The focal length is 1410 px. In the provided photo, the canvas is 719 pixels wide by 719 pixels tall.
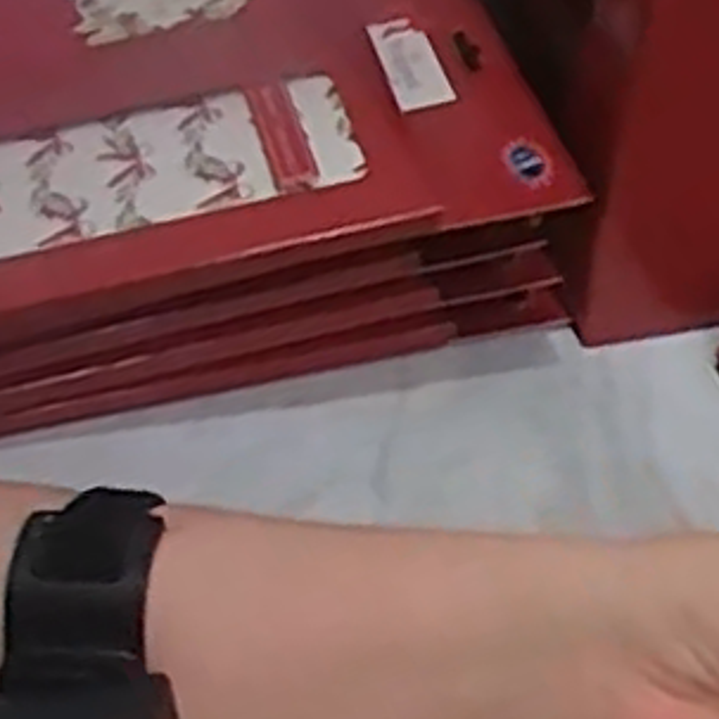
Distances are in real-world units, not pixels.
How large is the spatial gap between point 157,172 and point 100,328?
0.182 feet

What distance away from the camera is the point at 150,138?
18.65 inches

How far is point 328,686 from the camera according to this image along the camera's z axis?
349 mm

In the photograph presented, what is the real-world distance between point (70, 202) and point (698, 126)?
0.23 metres

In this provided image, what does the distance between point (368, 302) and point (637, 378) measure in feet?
0.36

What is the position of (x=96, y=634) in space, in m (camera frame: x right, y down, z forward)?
(-0.066, 0.069, 0.354)

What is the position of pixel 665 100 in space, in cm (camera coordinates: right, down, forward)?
(11.0, -9.3, 50.1)

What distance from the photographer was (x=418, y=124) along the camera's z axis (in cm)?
50.4

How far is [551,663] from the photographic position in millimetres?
342

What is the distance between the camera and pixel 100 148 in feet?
1.55

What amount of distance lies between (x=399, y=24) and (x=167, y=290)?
0.15 m

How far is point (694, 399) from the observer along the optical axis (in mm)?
542

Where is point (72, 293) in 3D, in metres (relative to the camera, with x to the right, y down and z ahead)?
(-0.092, -0.021, 0.448)

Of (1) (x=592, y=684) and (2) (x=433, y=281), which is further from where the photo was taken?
(2) (x=433, y=281)

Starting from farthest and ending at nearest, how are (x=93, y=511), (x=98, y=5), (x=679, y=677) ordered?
(x=98, y=5) > (x=93, y=511) > (x=679, y=677)

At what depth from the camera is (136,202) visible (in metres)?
0.46

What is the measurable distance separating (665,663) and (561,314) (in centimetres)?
23.1

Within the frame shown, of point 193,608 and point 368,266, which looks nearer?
point 193,608

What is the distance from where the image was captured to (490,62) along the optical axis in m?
0.52

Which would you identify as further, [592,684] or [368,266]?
[368,266]

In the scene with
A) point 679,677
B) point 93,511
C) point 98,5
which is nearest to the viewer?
point 679,677

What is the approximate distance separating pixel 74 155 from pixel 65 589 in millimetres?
175

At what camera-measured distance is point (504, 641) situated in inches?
13.60
